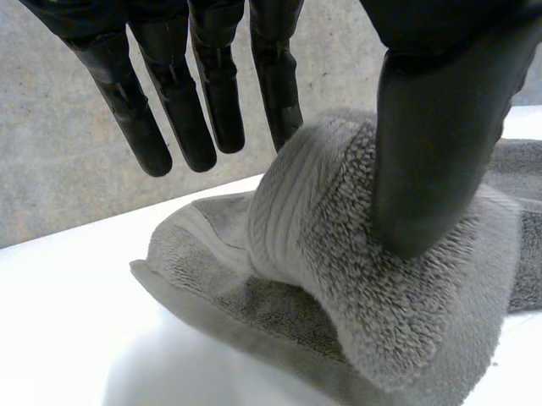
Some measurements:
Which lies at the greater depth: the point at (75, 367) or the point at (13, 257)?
The point at (13, 257).
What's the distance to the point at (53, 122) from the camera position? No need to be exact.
21 in.
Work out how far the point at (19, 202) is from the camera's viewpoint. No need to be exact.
22 in.
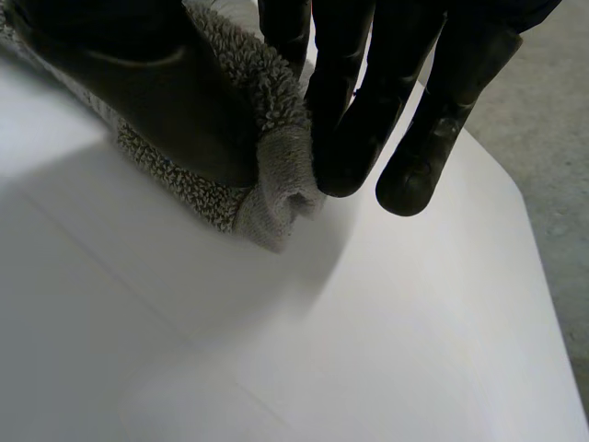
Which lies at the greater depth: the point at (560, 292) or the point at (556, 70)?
The point at (560, 292).
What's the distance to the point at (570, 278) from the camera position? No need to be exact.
24 in.
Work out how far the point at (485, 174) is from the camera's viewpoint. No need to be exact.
18 in.
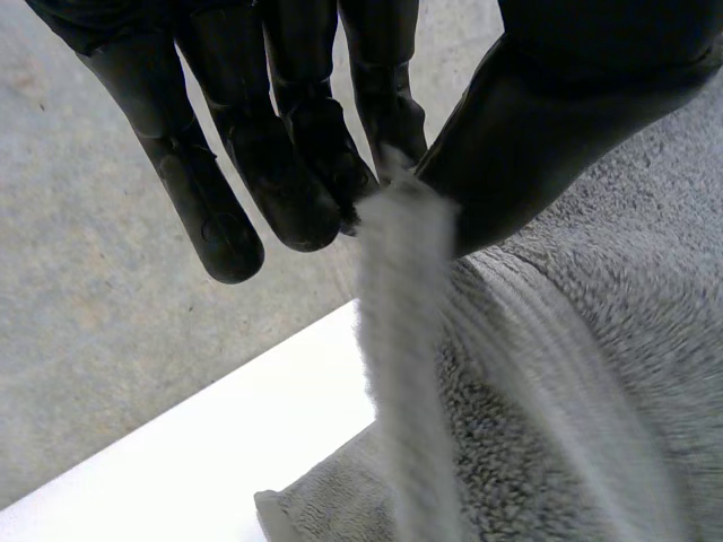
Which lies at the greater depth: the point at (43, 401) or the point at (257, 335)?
The point at (257, 335).
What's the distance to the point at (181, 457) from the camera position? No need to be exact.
17 in.
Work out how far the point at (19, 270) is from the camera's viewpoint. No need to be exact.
19 in.
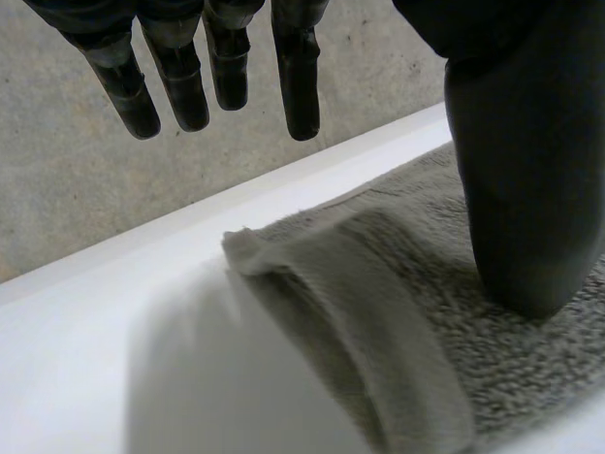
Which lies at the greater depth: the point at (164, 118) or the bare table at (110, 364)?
The point at (164, 118).
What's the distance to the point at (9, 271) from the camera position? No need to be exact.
19 in.
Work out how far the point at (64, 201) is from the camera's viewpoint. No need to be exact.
19 in.
